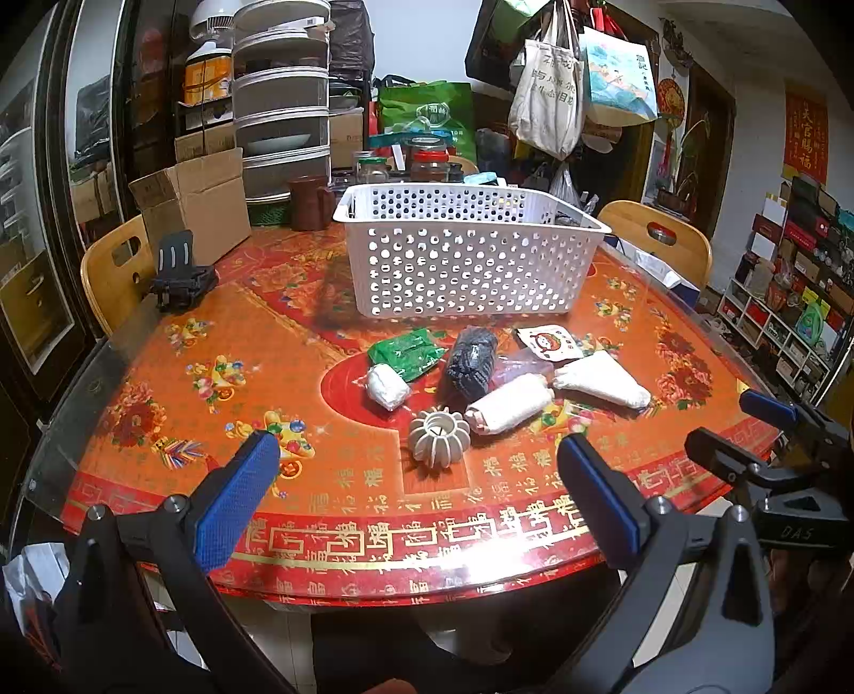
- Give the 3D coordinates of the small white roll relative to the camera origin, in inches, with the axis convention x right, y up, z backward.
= [-1.0, -1.5, -10.2]
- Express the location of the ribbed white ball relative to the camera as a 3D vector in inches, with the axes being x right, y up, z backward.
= [0.5, -2.6, -8.2]
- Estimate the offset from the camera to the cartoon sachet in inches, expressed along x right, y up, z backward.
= [5.7, -0.1, -13.2]
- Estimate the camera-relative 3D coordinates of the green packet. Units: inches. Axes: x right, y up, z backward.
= [-0.3, -0.5, -12.2]
